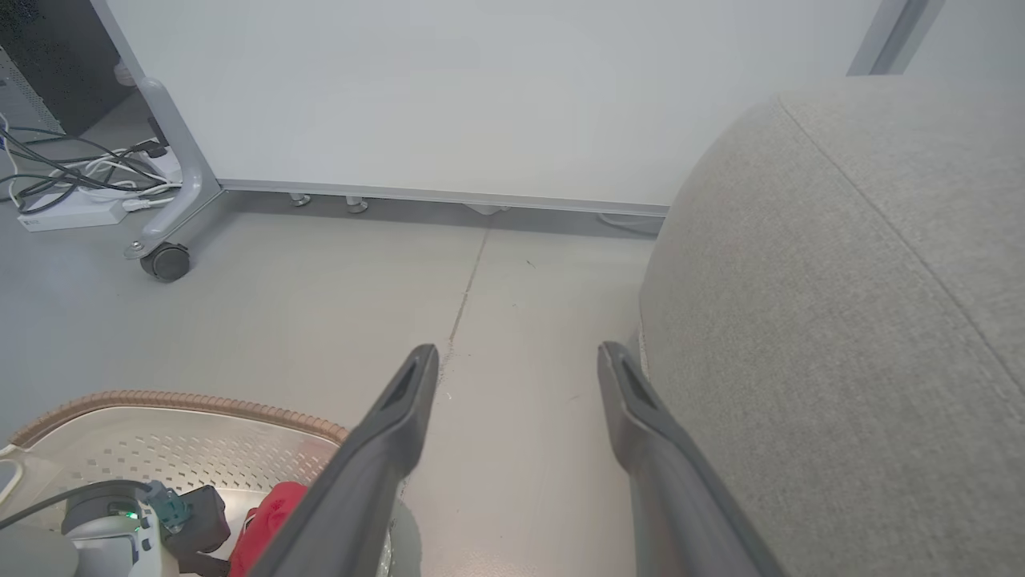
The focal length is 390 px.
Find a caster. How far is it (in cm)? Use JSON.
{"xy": [163, 261], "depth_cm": 58.3}
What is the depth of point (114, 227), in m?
0.706
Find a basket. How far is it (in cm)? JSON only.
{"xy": [184, 400], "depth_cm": 29.1}
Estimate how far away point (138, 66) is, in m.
0.532
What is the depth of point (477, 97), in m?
0.534
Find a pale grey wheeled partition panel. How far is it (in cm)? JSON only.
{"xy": [480, 97], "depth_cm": 53.3}
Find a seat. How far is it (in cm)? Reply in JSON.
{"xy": [842, 281], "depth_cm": 15.1}
